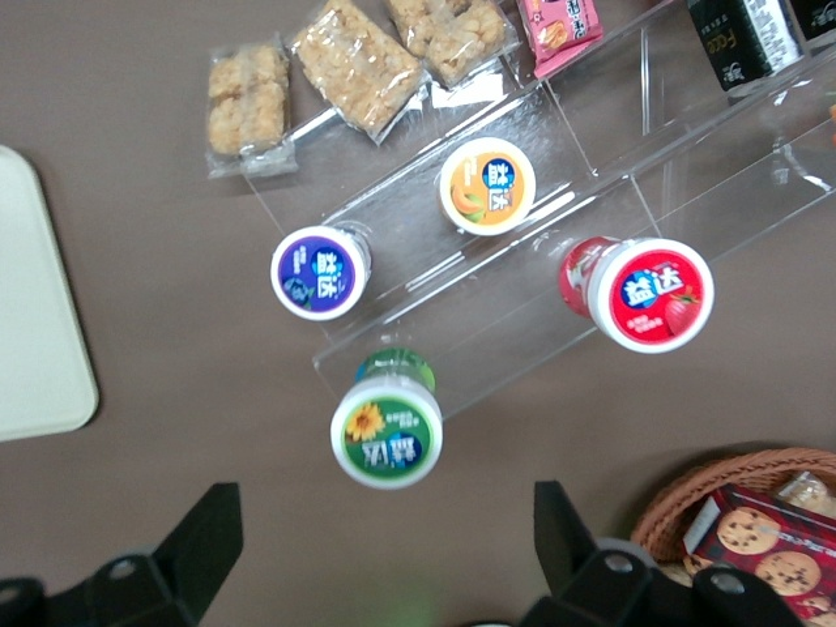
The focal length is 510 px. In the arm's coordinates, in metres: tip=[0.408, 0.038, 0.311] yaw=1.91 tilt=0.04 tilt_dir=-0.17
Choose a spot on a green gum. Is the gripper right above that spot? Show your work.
Green gum: pixel (387, 431)
Spot straight below the gripper: (408, 394)
Error right in the picture ≈ -0.010 m
Error up in the picture ≈ -0.018 m
Picture right, in the arm's axes = (cos(yaw), sin(yaw)) = (cos(1.91), sin(1.91)) = (-0.333, 0.943)
Picture up, in the arm's axes = (-sin(yaw), cos(yaw)) = (-0.943, -0.333)
Move = error right × picture right + error up × picture up = -0.010 × (-0.333, 0.943) + (-0.018) × (-0.943, -0.333) = (0.020, -0.003) m
New position = tip + move = (0.408, 0.038) + (0.020, -0.003) = (0.428, 0.035) m
Length of the move = √(0.020² + (-0.003)²) = 0.02022 m
Lined up (within 0.02 m)? 0.02022 ≥ 0.02, so no
